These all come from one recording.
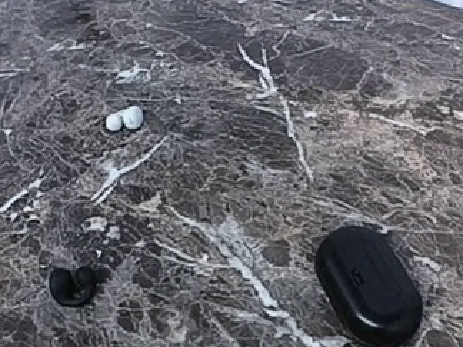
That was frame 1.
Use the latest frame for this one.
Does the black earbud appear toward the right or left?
left
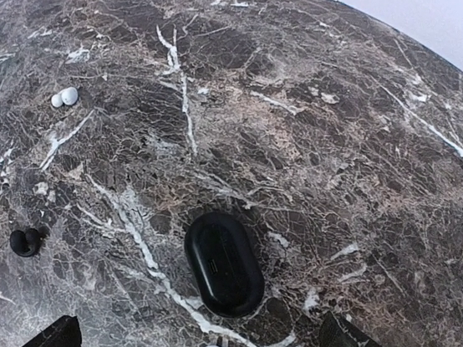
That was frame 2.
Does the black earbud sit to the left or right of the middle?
left
